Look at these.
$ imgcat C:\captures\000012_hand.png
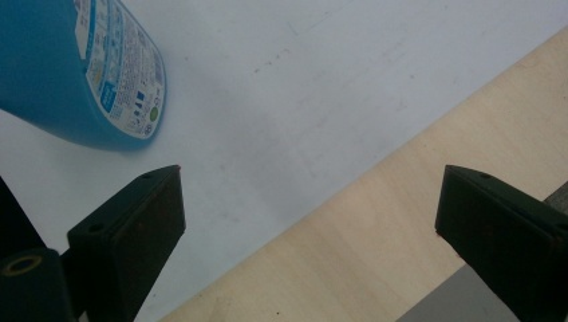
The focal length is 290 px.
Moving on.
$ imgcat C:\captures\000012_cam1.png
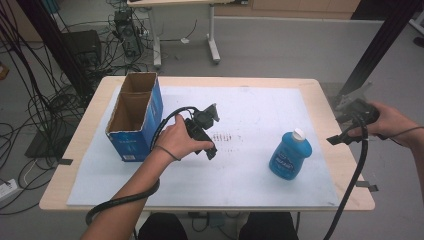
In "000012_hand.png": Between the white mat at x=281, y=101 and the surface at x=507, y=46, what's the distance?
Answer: 20.0 centimeters
